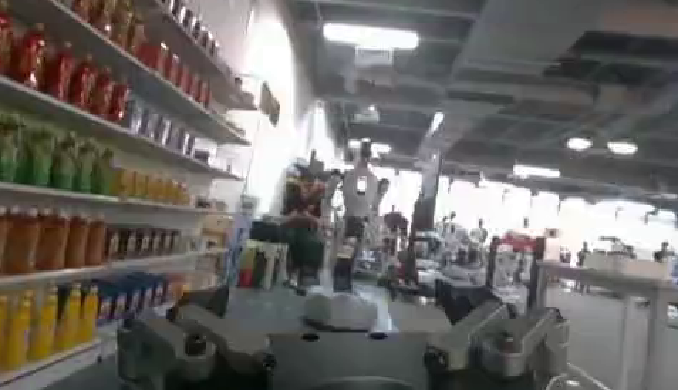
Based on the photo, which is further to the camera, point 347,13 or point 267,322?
point 347,13

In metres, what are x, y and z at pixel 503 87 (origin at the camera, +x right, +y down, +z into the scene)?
(2.496, -1.631, 7.229)

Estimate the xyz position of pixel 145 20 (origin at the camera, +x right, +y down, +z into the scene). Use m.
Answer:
(-0.974, -0.874, 2.283)

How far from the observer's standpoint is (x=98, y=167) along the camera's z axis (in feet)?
6.542

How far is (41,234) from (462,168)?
7587 millimetres

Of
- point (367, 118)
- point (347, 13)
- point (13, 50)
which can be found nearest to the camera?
point (13, 50)

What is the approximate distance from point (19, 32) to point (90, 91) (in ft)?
1.228

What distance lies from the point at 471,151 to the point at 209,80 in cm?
621.2

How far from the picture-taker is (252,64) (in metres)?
4.766

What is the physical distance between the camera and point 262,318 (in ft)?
12.062

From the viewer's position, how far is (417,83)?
7531 millimetres

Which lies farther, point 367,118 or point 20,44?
point 367,118

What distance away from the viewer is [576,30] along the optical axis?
512.2 cm

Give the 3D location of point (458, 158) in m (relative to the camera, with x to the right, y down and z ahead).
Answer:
(2.137, -0.656, 8.590)

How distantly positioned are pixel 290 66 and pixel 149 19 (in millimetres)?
4415

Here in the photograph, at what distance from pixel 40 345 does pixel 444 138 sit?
7814 mm

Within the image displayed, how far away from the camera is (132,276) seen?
9.079ft

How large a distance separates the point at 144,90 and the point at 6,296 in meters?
1.217

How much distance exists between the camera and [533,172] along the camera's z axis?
8.508m

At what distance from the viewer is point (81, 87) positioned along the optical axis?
5.873 ft

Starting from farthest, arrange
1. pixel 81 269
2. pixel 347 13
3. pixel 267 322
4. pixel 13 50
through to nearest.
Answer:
pixel 347 13
pixel 267 322
pixel 81 269
pixel 13 50

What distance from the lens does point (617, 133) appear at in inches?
323.88

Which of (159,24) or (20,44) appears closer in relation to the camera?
(20,44)
